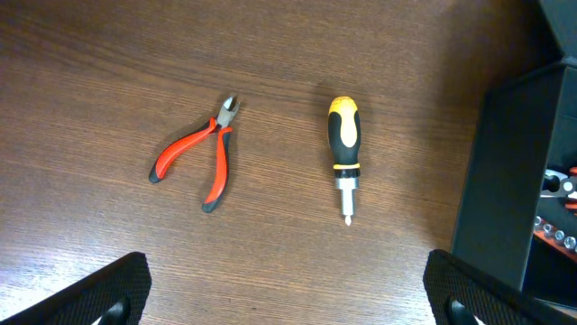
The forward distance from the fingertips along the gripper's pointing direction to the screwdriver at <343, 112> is 18.5 cm.
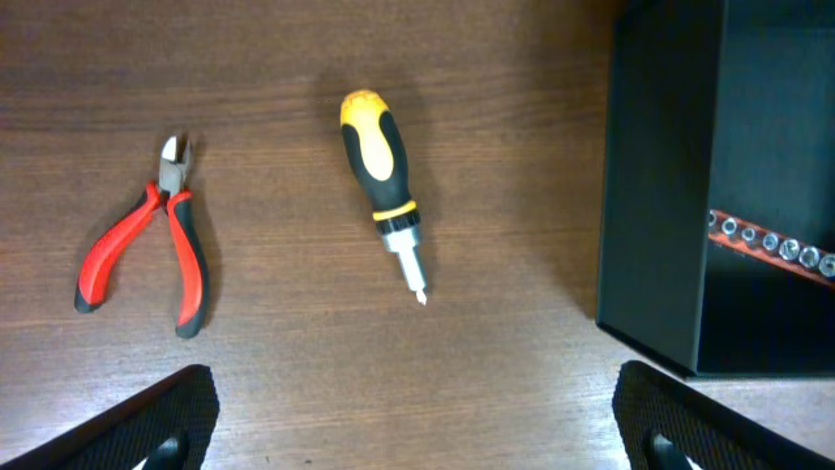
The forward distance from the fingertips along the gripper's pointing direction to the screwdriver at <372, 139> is 14.1 cm.
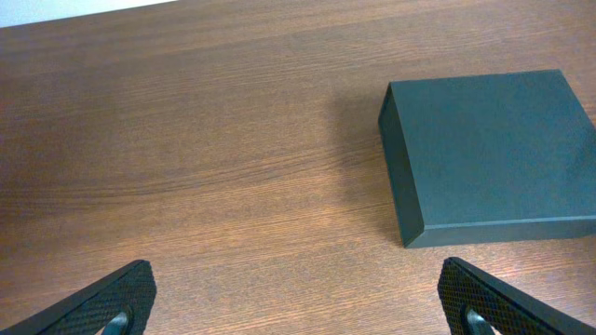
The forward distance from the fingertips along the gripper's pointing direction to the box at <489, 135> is 23.5 cm.
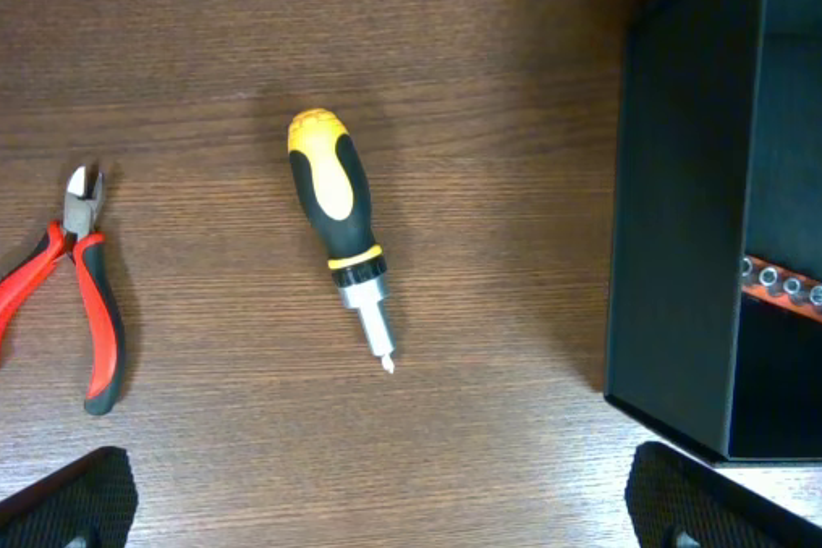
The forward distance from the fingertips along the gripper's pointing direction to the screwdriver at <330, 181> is 14.0 cm.
